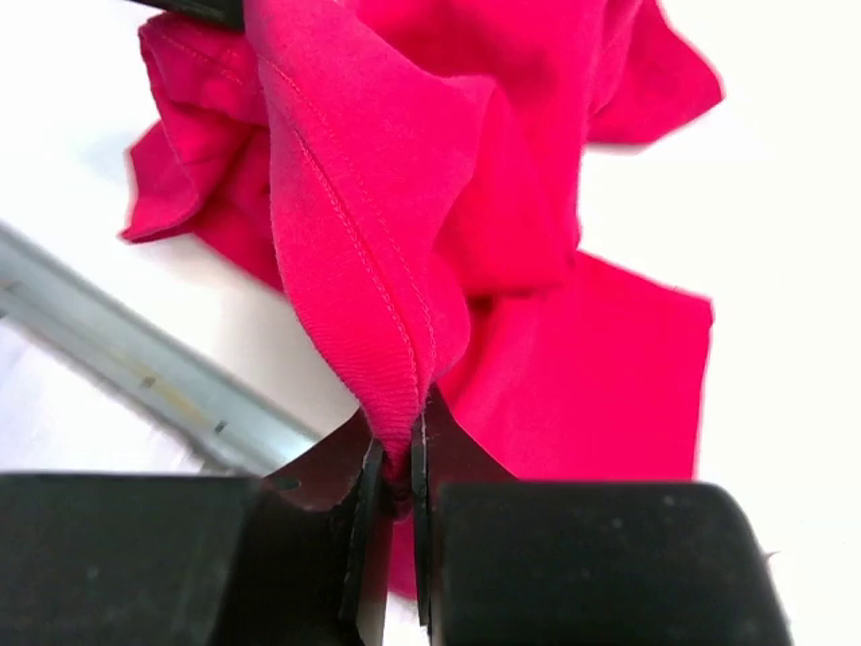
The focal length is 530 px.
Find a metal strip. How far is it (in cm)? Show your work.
Pixel: (222, 417)
Endpoints: (120, 389), (159, 331)
Apparent span = √((159 − 120)² + (389 − 331)²) = 70 px
Physical span ≈ 4.0 cm
Distance from the camera = focal length × physical span ÷ apparent span = 530 × 4.0 ÷ 70 = 30.3 cm
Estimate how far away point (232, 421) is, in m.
0.296
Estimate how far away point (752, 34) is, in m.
0.316
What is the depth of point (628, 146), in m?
0.310
